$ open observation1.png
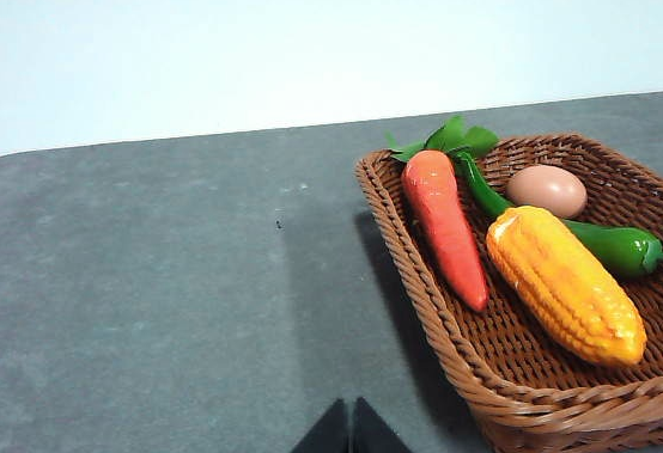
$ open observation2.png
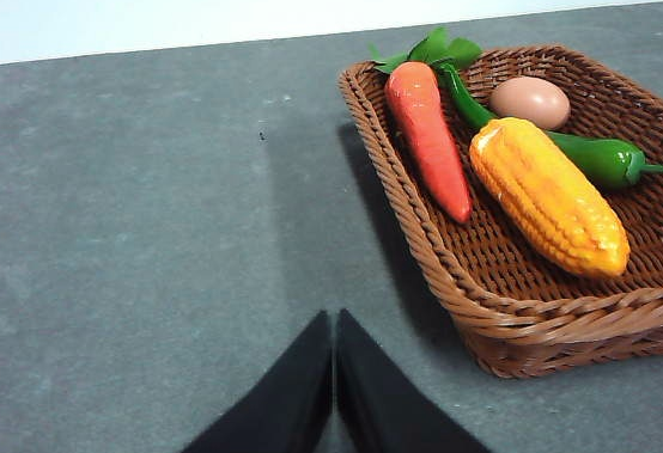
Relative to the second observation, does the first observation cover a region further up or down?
up
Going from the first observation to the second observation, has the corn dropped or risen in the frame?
risen
